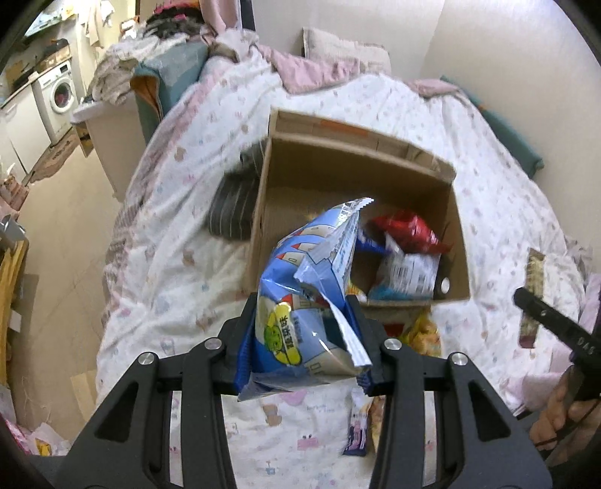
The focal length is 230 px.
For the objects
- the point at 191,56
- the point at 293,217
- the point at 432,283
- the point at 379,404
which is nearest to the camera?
the point at 379,404

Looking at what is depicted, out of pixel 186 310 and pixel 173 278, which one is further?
pixel 173 278

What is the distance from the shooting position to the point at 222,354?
0.069 metres

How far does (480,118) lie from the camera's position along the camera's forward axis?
0.787 m

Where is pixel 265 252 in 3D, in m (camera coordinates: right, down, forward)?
(-0.049, 0.015, 0.309)

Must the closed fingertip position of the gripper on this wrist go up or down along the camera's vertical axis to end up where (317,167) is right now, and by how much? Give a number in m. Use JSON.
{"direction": "up", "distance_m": 0.135}

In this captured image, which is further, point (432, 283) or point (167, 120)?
point (167, 120)

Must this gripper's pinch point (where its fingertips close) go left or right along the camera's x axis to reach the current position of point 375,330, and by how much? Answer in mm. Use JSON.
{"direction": "right", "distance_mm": 29}

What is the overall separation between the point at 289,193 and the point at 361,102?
1.778 feet

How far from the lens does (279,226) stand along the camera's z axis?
0.329 meters

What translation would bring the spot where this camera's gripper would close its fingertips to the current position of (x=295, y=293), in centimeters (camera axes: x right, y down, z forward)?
(-0.2, -1.7, -5.0)

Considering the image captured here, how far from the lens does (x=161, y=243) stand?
11.79 inches

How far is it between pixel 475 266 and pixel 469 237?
0.069m

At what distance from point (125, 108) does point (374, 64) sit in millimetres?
1411

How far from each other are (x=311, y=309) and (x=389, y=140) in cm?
46.0

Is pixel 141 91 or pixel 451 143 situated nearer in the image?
pixel 141 91

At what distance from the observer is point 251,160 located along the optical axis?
330 mm

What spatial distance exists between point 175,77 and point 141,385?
1.767 feet

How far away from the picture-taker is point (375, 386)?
58 mm

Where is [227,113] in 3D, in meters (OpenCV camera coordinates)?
(-0.165, -0.282, 0.434)

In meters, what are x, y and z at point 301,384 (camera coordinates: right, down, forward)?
(0.000, 0.052, 0.072)

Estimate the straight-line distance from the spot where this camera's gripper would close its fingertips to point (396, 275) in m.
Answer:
0.190

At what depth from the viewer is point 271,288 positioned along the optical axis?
0.275 ft

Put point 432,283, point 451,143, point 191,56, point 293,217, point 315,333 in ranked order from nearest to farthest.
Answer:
point 315,333
point 432,283
point 293,217
point 191,56
point 451,143

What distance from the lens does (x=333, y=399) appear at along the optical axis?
22.2cm

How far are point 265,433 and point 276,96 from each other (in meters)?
0.765

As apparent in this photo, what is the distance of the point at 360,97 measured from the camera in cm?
68.0
